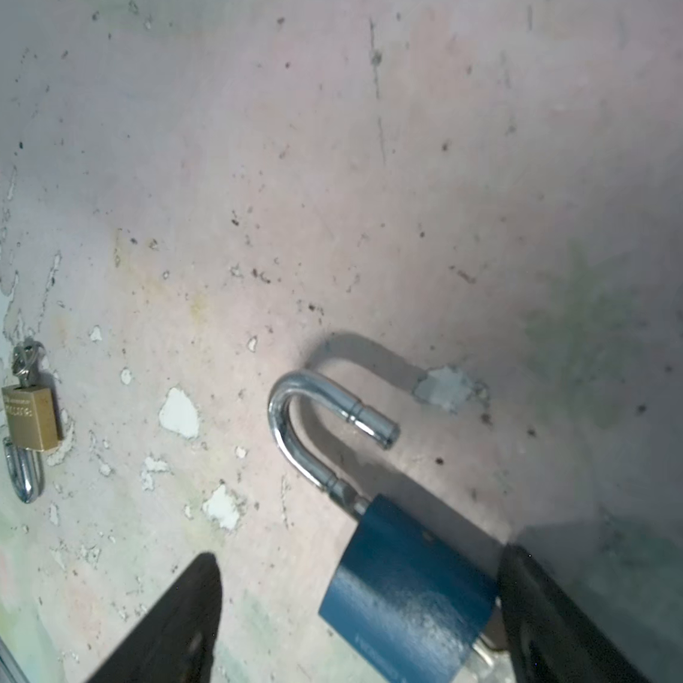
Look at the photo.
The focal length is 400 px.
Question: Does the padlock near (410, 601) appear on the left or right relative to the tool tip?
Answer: right

